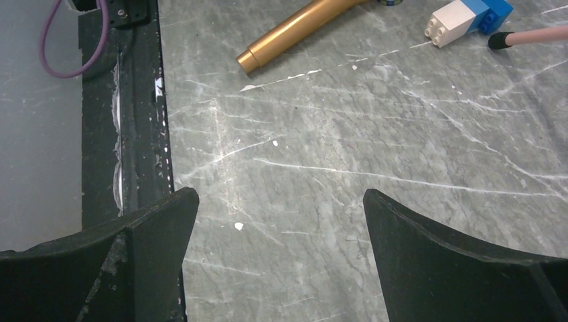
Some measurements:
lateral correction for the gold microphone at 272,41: left
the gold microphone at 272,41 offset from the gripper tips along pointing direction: 0.271 meters
